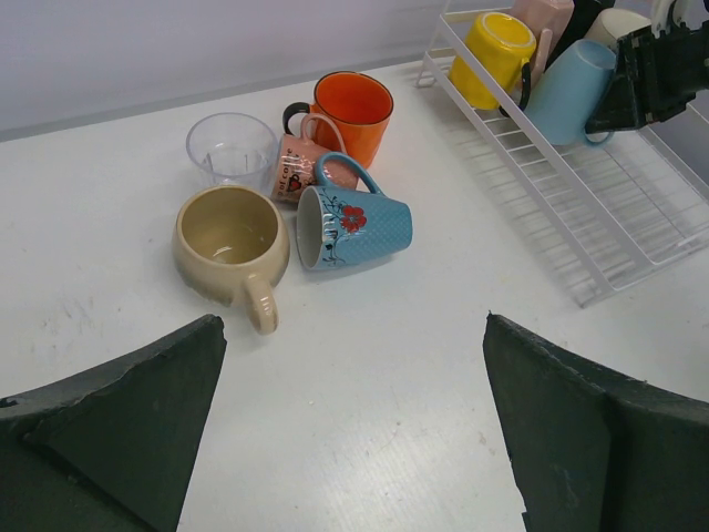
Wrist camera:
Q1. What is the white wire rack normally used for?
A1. It is normally used for holding dishes such as cups and mugs while they dry.

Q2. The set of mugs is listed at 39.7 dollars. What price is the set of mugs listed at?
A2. The set of mugs is listed at 39.7 dollars.

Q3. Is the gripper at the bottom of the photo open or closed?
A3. It's open.

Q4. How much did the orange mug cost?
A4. Can't tell from the photo.

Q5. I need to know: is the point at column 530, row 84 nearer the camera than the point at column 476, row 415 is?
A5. no

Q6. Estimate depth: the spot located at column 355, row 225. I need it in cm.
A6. 40.3 centimetres

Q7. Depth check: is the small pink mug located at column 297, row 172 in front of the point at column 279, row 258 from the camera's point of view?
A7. no

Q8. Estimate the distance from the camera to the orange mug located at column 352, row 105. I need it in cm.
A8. 51.9 centimetres

